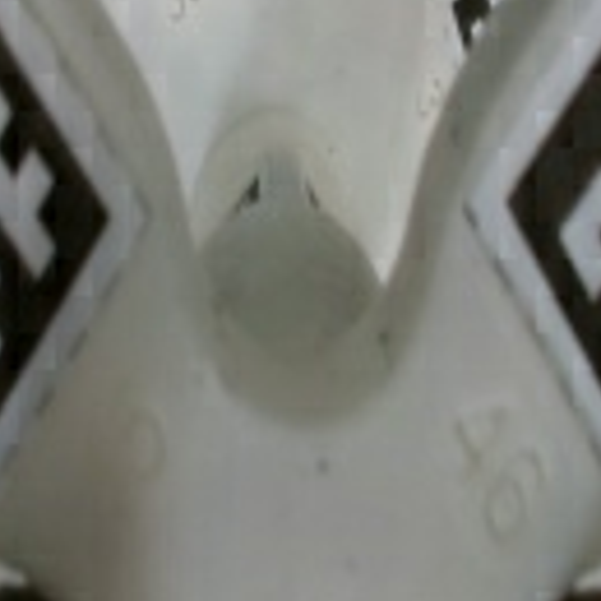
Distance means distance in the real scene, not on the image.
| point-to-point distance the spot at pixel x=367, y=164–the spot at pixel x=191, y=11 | 3.8 centimetres |
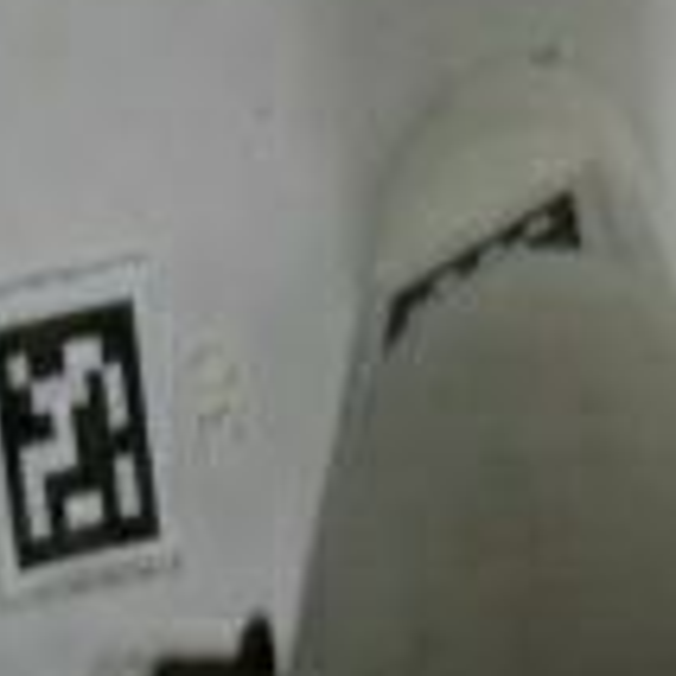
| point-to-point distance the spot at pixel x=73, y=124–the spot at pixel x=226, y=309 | 2.4 centimetres |
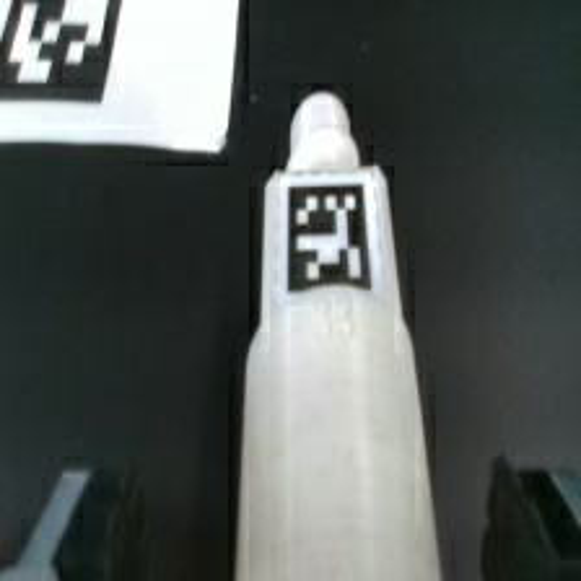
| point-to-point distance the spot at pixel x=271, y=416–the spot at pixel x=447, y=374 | 6.8 centimetres |
